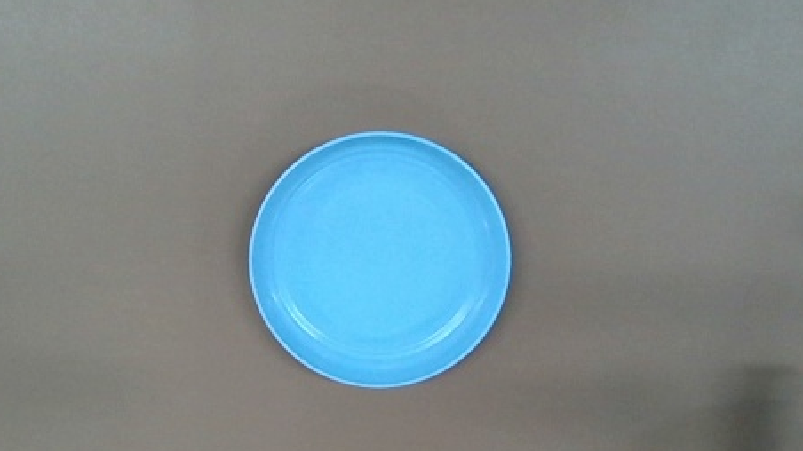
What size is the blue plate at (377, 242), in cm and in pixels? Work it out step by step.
Actual span: about 19.8 cm
Edge pixels: (289, 351), (471, 169)
Span in pixels = sqrt((471 - 289)^2 + (351 - 169)^2) = 257 px
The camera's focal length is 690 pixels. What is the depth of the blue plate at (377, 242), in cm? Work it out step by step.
Depth = focal length * actual span / span in pixels = 690 * 19.8 / 257 = 53.2 cm
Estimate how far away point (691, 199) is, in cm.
52.0
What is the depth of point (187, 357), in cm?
56.7
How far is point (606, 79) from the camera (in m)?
0.499
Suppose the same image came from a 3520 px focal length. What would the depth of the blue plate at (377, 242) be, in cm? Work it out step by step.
Depth = focal length * actual span / span in pixels = 3520 * 19.8 / 257 = 271.2 cm
